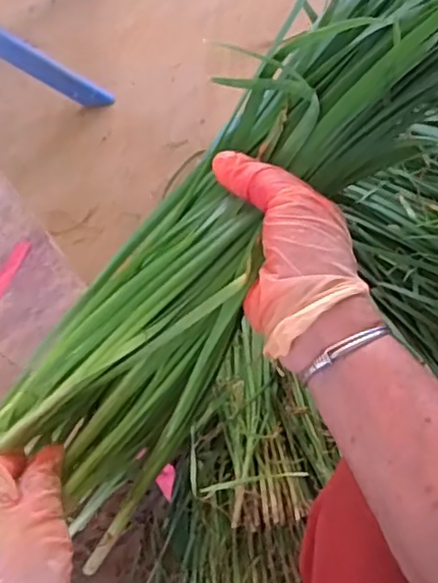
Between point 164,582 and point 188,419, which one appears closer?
point 188,419

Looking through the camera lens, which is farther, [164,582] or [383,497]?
[164,582]

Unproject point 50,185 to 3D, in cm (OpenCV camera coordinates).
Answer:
(-24.8, -15.7, 102.0)

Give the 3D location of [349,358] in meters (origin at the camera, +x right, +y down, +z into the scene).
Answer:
(0.071, 0.037, 0.345)

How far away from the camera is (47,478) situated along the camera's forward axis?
15.02 inches

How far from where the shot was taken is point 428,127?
806mm

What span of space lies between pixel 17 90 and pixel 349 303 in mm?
922

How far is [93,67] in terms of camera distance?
43.37 inches

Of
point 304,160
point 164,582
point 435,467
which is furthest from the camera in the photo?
point 164,582

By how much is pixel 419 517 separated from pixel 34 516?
200 mm

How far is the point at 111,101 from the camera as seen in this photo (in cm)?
106.3

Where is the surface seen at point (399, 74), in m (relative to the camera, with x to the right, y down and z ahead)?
(0.111, -0.132, 0.393)

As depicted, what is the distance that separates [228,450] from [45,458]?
0.347 metres

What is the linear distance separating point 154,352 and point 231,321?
0.168 ft

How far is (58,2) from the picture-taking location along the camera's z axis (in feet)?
3.920

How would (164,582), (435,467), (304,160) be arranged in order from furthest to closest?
(164,582)
(304,160)
(435,467)

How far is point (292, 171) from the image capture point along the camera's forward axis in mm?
396

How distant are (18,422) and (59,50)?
0.884 metres

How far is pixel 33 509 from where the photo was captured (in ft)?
1.159

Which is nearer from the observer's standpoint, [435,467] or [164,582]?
[435,467]

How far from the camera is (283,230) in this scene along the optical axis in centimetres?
36.5

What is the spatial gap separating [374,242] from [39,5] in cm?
76.6

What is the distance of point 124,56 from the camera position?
3.666 ft
